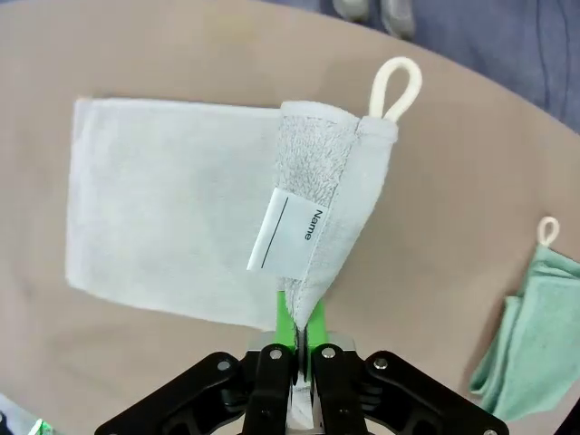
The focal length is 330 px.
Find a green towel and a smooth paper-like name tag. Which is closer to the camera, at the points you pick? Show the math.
Green towel: at (528, 369), depth: about 27.4 cm
Smooth paper-like name tag: at (293, 224), depth: about 12.8 cm
Compare the depths: 12.8 < 27.4
Closer to the camera: smooth paper-like name tag
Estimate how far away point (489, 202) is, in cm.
25.9
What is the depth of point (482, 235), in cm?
26.6
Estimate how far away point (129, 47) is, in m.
0.235
